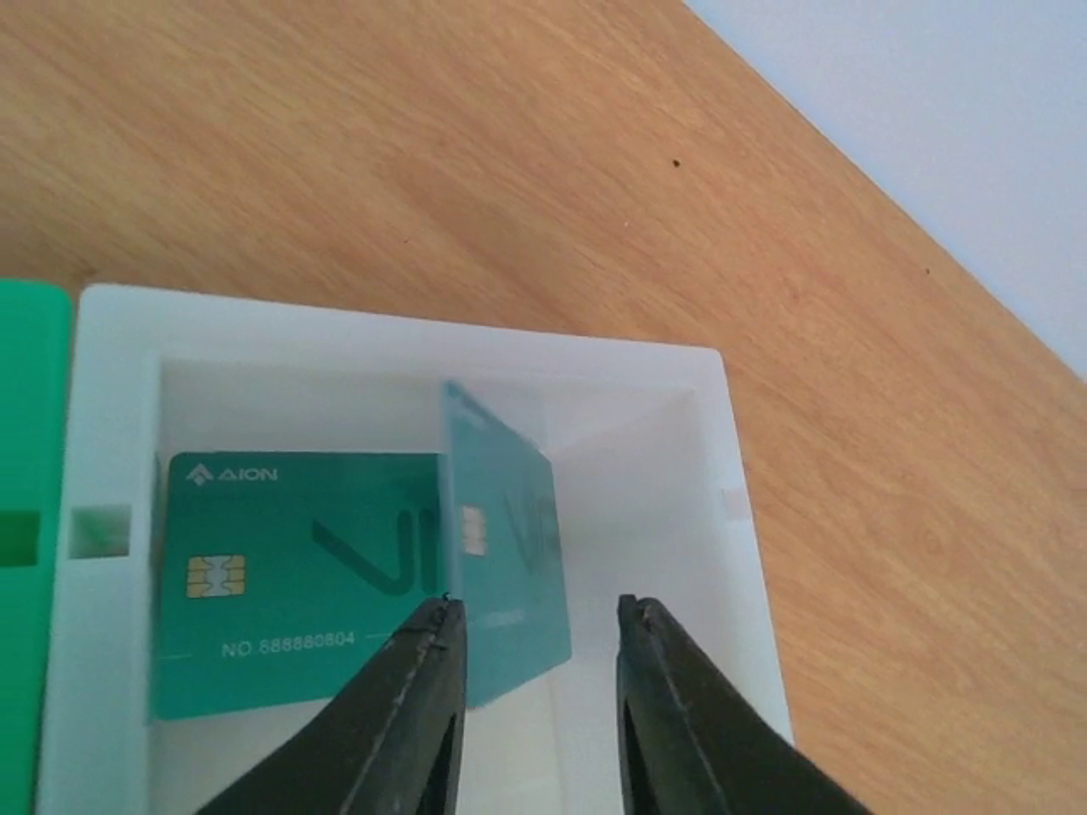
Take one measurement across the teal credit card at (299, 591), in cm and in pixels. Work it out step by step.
Real span ≈ 5.3 cm
Opposite edges: (299, 699), (301, 453)
Span in pixels = √((301 - 299)² + (699 - 453)²) = 246 px
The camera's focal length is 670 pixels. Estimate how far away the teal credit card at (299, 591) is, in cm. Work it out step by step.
Distance from the camera = focal length · real span / span in pixels = 670 · 5.3 / 246 = 14.4 cm
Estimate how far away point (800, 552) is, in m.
0.252
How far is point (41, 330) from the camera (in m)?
0.089
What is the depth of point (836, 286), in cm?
31.5
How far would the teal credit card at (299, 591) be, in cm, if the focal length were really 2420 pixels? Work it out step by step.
Distance from the camera = focal length · real span / span in pixels = 2420 · 5.3 / 246 = 52.1 cm
